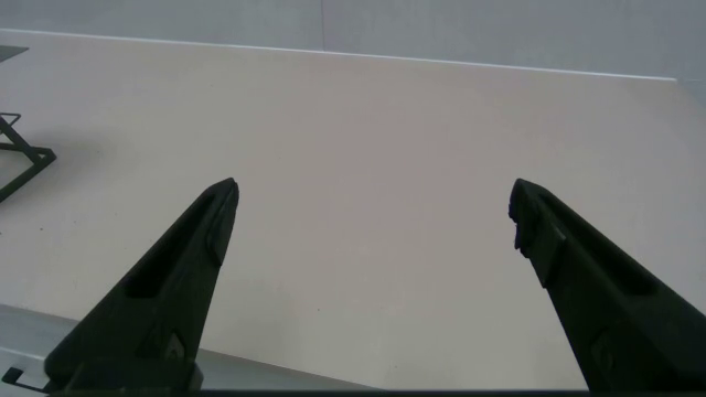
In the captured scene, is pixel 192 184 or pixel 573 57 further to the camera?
pixel 573 57

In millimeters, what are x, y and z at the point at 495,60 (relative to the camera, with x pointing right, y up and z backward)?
(272, 261, -669)

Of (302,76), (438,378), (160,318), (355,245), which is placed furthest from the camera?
(302,76)

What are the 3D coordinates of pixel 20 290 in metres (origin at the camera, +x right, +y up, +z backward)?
(-0.303, -0.084, -0.325)

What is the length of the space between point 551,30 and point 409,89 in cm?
29.4

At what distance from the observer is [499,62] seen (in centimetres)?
67.1

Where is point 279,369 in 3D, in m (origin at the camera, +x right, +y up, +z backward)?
(-0.056, -0.135, -0.281)

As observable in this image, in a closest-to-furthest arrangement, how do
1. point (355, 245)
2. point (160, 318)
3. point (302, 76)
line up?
1. point (160, 318)
2. point (355, 245)
3. point (302, 76)

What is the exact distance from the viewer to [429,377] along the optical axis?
275 millimetres

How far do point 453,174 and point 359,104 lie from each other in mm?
187

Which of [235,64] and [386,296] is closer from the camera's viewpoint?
[386,296]

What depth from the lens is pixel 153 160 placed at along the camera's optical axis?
1.462 ft

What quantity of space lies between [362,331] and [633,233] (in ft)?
0.992

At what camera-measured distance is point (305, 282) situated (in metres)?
0.329

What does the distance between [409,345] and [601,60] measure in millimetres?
646

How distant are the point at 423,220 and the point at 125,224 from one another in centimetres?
31.4

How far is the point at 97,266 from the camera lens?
0.342 metres

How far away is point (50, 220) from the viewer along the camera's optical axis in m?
0.382

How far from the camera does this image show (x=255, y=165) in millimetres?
437

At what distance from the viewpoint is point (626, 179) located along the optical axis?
16.65 inches

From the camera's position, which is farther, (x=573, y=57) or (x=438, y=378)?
(x=573, y=57)

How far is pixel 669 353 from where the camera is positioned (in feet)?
0.201

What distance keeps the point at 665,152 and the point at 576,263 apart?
1.702ft
